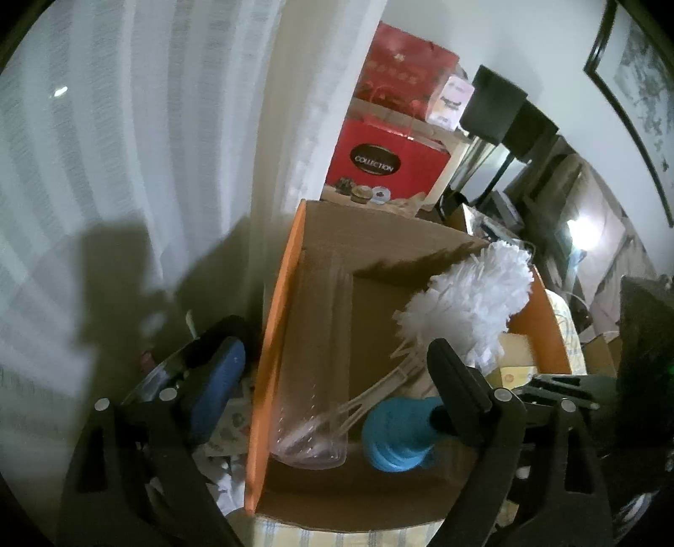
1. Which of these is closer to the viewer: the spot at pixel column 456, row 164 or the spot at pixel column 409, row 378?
the spot at pixel column 409, row 378
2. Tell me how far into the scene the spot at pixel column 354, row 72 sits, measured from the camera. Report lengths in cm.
18.6 centimeters
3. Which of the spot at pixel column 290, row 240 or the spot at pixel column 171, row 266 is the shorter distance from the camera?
the spot at pixel column 290, row 240
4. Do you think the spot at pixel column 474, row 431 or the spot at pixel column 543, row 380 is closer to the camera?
the spot at pixel column 474, row 431
